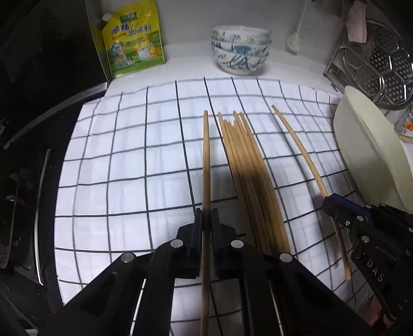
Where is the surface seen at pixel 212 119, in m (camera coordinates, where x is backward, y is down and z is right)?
(-0.208, -0.074, 0.008)

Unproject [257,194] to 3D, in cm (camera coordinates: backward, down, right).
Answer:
(-16.1, 2.3, 5.4)

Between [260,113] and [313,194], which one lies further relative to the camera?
[260,113]

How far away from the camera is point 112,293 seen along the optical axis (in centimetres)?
4.2

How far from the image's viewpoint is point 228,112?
0.707 ft

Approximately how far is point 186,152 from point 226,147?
0.047 metres

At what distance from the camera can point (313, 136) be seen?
0.694 feet

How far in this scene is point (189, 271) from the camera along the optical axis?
0.068m

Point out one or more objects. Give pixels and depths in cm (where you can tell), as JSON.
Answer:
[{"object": "yellow-green pouch", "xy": [134, 44]}, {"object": "metal steamer rack", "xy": [382, 67]}, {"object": "white checked cloth", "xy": [129, 160], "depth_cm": 17.3}]

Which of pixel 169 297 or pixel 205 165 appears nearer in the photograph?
pixel 169 297

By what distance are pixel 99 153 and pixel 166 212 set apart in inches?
4.85

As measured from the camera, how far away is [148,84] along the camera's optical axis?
9.94 inches

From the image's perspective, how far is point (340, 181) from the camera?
178 millimetres

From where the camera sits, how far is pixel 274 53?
1.052 feet

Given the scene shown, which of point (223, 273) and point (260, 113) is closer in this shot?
point (223, 273)

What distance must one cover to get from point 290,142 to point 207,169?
135 mm

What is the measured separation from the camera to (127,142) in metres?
0.184

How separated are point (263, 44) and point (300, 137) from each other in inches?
6.92
